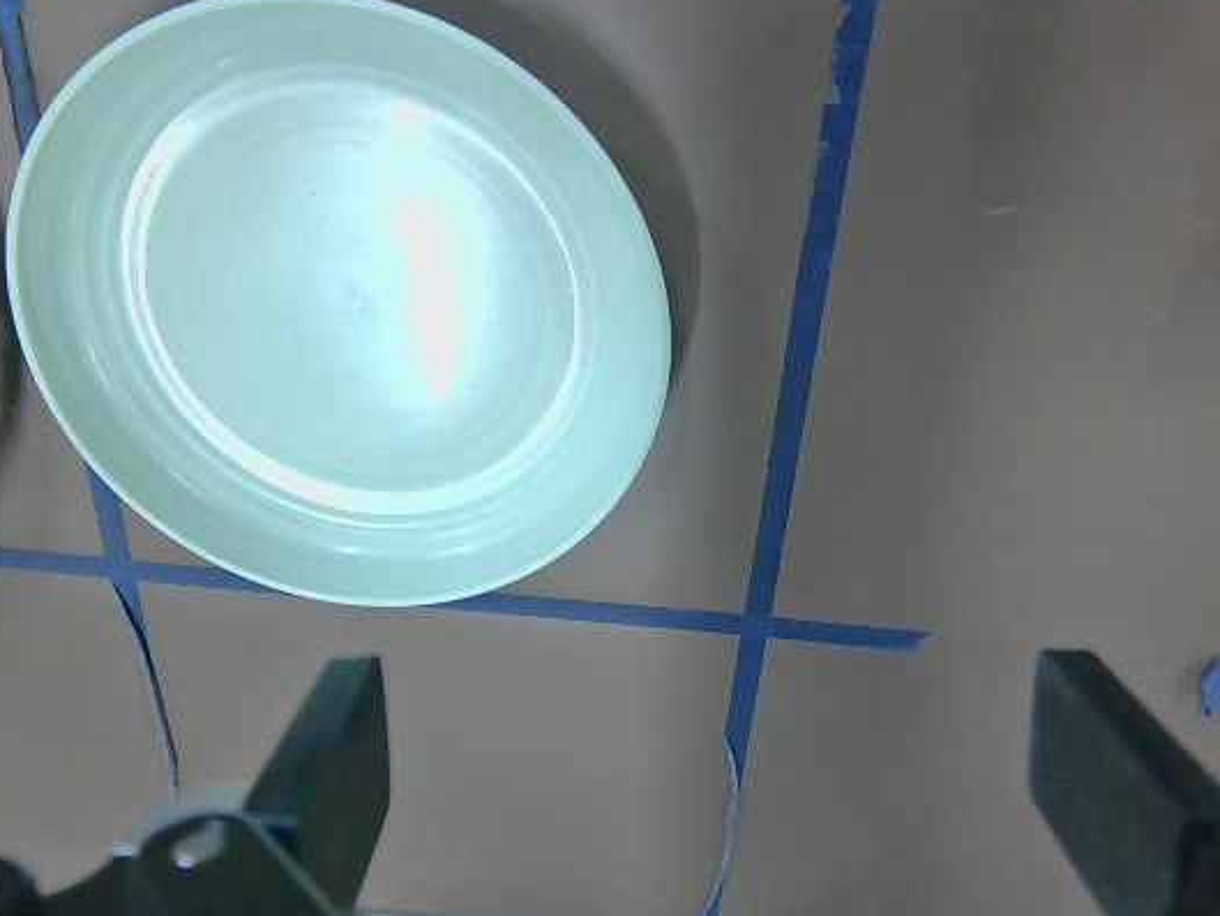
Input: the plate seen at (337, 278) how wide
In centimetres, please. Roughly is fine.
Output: 19 centimetres
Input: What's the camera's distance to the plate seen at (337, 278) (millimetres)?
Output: 330 millimetres
